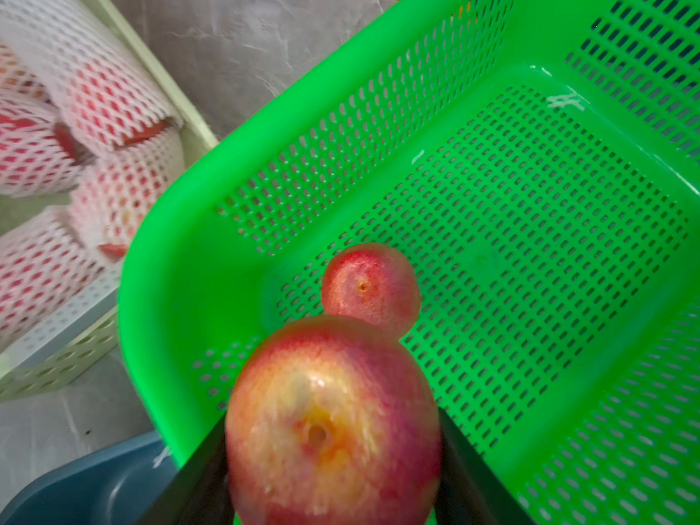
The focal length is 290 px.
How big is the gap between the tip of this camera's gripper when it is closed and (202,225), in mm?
107

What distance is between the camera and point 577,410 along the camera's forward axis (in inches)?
7.39

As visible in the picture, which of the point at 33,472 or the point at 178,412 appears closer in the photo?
the point at 178,412

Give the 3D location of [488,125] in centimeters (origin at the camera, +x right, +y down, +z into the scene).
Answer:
(11.0, -10.2, 23.8)

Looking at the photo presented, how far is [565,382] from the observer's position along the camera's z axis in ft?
0.638

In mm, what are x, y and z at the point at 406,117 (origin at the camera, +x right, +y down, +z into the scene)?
(39, -96, 209)

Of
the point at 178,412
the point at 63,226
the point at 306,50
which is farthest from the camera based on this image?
the point at 306,50

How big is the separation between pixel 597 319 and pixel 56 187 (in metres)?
0.421

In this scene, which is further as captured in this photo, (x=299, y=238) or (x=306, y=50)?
(x=306, y=50)

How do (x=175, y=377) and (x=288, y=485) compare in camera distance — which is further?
(x=175, y=377)

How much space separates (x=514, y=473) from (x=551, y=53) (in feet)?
0.926

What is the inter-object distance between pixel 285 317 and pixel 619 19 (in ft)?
0.964

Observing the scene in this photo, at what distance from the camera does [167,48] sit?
283mm

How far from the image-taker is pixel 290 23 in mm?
287

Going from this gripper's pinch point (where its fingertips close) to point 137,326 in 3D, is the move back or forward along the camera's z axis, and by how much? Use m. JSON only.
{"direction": "forward", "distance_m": 0.028}

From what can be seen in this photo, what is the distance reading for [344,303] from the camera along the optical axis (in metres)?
0.164

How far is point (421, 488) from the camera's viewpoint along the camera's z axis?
0.063 metres

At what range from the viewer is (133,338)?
12.2 cm

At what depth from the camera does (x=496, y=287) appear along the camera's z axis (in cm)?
20.9

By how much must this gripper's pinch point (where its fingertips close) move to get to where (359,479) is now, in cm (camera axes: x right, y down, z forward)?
(0.6, -0.8, -3.5)

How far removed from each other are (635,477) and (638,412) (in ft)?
0.114

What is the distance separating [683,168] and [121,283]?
358 millimetres

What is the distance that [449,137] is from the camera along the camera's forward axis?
0.236m

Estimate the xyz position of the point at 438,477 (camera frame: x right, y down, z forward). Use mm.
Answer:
(20, 45, 69)

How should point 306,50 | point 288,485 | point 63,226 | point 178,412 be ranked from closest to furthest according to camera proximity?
point 288,485 < point 178,412 < point 63,226 < point 306,50

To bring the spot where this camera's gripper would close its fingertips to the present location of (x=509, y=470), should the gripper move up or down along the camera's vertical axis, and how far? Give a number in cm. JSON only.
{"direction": "down", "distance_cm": 6.7}

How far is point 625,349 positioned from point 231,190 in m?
0.254
